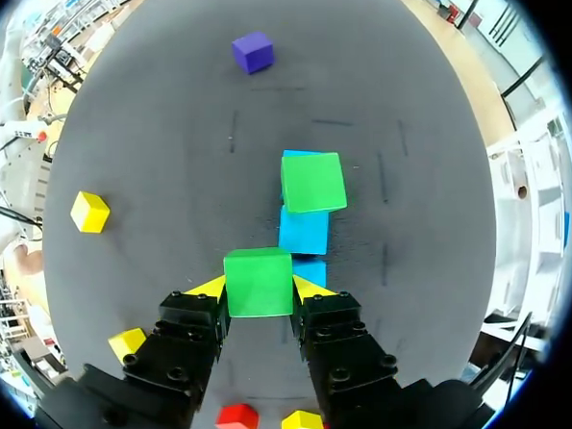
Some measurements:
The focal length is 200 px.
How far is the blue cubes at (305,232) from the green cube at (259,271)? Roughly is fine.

That's roughly 5 cm.

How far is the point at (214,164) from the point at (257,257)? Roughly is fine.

That's roughly 11 cm.

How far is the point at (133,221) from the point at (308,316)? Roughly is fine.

That's roughly 17 cm.

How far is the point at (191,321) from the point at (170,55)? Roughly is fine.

That's roughly 29 cm.

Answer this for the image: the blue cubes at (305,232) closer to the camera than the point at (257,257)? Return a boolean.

false

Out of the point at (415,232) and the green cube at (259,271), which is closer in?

I'd say the green cube at (259,271).

